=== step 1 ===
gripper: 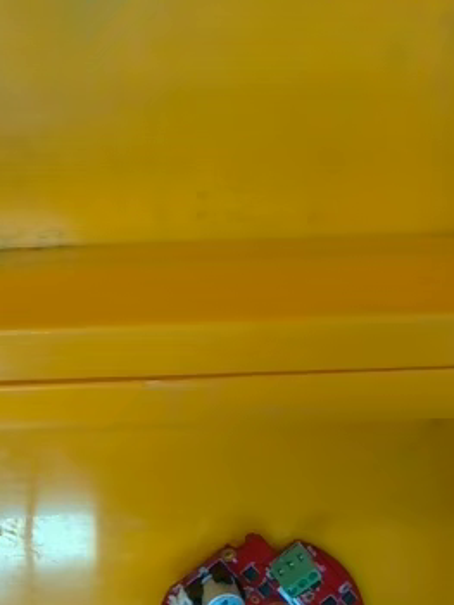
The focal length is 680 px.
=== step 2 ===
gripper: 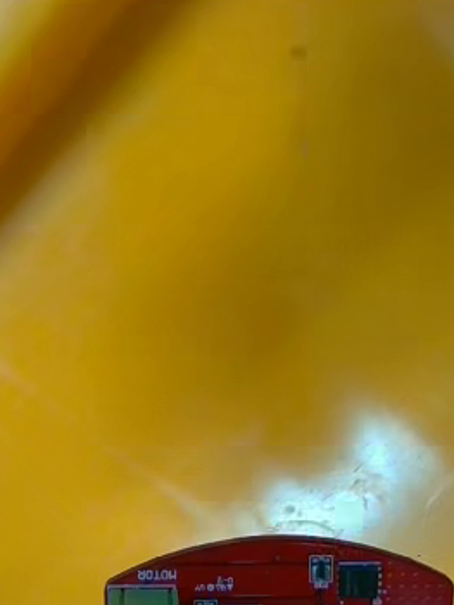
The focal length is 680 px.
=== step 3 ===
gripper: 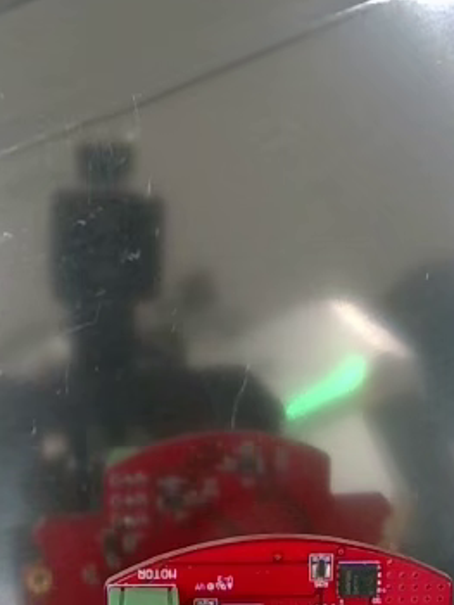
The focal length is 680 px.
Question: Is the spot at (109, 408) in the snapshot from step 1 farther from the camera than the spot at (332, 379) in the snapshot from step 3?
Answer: Yes

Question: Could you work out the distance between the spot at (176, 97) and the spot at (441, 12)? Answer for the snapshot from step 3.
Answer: 50 mm

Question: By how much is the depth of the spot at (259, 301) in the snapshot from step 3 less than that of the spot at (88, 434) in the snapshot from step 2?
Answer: 49 mm

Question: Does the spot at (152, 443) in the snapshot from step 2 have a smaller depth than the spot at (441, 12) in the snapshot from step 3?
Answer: No

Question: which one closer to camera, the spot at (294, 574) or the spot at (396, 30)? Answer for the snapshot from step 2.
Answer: The spot at (294, 574)

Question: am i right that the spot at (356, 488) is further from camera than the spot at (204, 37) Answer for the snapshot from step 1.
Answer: Yes

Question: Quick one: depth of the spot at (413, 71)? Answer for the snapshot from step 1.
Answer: 225 mm

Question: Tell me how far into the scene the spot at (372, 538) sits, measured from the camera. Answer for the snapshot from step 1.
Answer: 286 mm

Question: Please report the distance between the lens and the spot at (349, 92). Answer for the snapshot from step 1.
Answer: 225 mm

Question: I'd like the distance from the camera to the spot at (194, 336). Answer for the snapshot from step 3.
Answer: 126 mm

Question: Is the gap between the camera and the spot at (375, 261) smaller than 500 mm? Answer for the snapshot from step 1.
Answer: Yes

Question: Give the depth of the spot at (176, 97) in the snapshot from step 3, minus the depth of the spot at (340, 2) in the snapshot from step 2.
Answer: -26 mm

